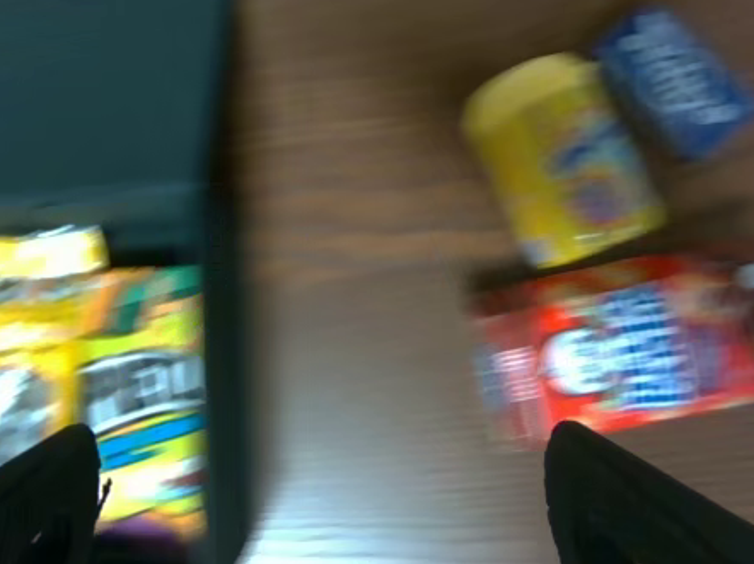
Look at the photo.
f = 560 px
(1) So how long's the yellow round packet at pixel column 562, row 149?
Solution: approx. 0.093 m
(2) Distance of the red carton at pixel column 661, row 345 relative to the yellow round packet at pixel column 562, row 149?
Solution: approx. 0.099 m
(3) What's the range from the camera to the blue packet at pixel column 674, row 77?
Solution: approx. 0.275 m
